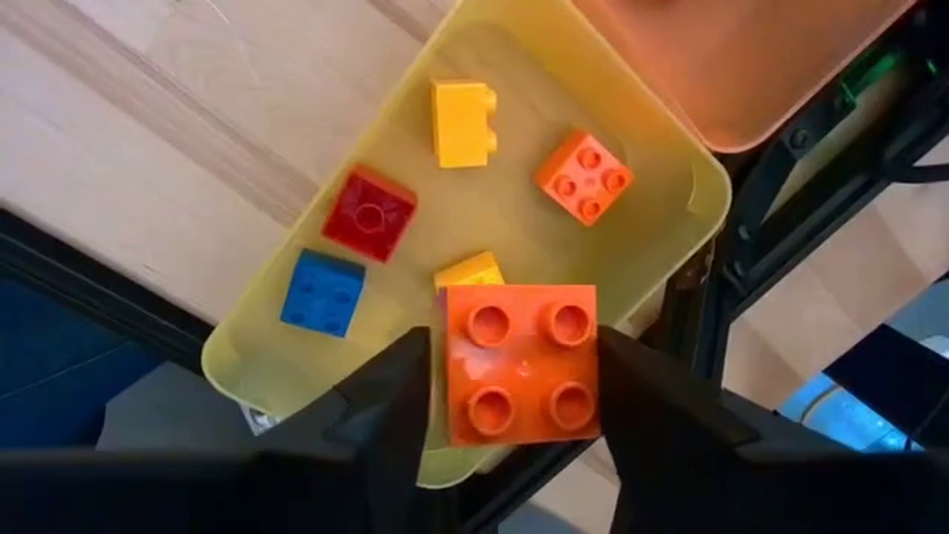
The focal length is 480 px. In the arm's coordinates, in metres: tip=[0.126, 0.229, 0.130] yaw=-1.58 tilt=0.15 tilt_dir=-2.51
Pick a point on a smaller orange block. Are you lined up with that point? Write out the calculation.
Smaller orange block: at (584, 175)
Going straight down, the gripper lands at: (519, 349)
Gap right in the image ≈ 0.049 m
Gap up in the image ≈ 0.004 m
Image right, in the arm's axes = (cos(yaw), sin(yaw)) = (cos(-1.58), sin(-1.58)) = (-0.009, -1.000)
Image up, in the arm's axes = (-sin(yaw), cos(yaw)) = (1.000, -0.009)
Move = gap right × image right + gap up × image up = 0.049 × (-0.009, -1.000) + 0.004 × (1.000, -0.009) = (0.004, -0.049) m
Goal = tip + move = (0.126, 0.229) + (0.004, -0.049) = (0.130, 0.180) m
Length of the move = √(0.004² + (-0.049)²) = 0.049 m
Lined up (within 0.02 m)? 0.049 ≥ 0.02, so no
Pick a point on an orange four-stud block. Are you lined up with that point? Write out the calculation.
Orange four-stud block: at (518, 364)
Going straight down, the gripper lands at: (519, 349)
Gap right in the image ≈ -0.003 m
Gap up in the image ≈ 0.005 m, ignoring height (the point only appears below the landing spot because of the viewpoint)
Image right, in the arm's axes = (cos(yaw), sin(yaw)) = (cos(-1.58), sin(-1.58)) = (-0.009, -1.000)
Image up, in the arm's axes = (-sin(yaw), cos(yaw)) = (1.000, -0.009)
Move = gap right × image right + gap up × image up = -0.003 × (-0.009, -1.000) + 0.005 × (1.000, -0.009) = (0.005, 0.003) m
Goal = tip + move = (0.126, 0.229) + (0.005, 0.003) = (0.131, 0.232) m
Length of the move = √(0.005² + 0.003²) = 0.006 m
Lined up (within 0.02 m)? 0.006 < 0.02, so yes
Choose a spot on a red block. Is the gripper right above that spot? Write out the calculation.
Red block: at (371, 212)
Going straight down, the gripper lands at: (519, 349)
Gap right in the image ≈ -0.046 m
Gap up in the image ≈ -0.009 m, ignoring height (the point only appears above the landing spot because of the viewpoint)
Image right, in the arm's axes = (cos(yaw), sin(yaw)) = (cos(-1.58), sin(-1.58)) = (-0.009, -1.000)
Image up, in the arm's axes = (-sin(yaw), cos(yaw)) = (1.000, -0.009)
Move = gap right × image right + gap up × image up = -0.046 × (-0.009, -1.000) + (-0.009) × (1.000, -0.009) = (-0.009, 0.046) m
Goal = tip + move = (0.126, 0.229) + (-0.009, 0.046) = (0.117, 0.275) m
Length of the move = √((-0.009)² + 0.046²) = 0.047 m
Lined up (within 0.02 m)? 0.047 ≥ 0.02, so no
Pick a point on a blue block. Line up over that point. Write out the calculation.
Blue block: at (322, 289)
Going straight down, the gripper lands at: (519, 349)
Gap right in the image ≈ -0.071 m
Gap up in the image ≈ -0.045 m, ignoring height (the point only appears above the landing spot because of the viewpoint)
Image right, in the arm's axes = (cos(yaw), sin(yaw)) = (cos(-1.58), sin(-1.58)) = (-0.009, -1.000)
Image up, in the arm's axes = (-sin(yaw), cos(yaw)) = (1.000, -0.009)
Move = gap right × image right + gap up × image up = -0.071 × (-0.009, -1.000) + (-0.045) × (1.000, -0.009) = (-0.044, 0.071) m
Goal = tip + move = (0.126, 0.229) + (-0.044, 0.071) = (0.082, 0.300) m
Length of the move = √((-0.044)² + 0.071²) = 0.084 m
Lined up already (within 0.02 m)? 0.084 ≥ 0.02, so no
